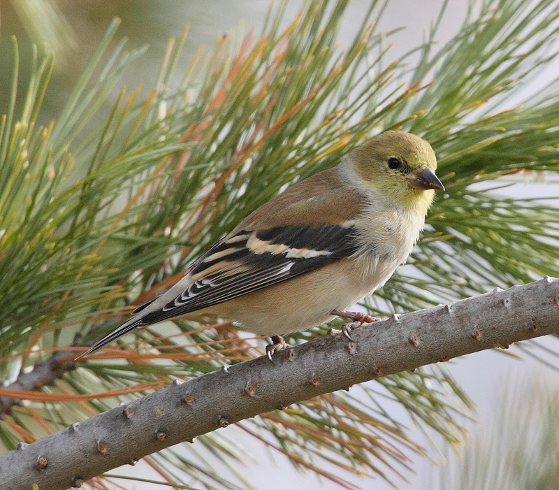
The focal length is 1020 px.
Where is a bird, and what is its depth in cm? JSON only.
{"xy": [309, 247], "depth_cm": 30.4}
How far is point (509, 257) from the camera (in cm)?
27.1
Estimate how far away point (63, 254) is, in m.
0.256
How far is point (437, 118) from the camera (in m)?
0.289
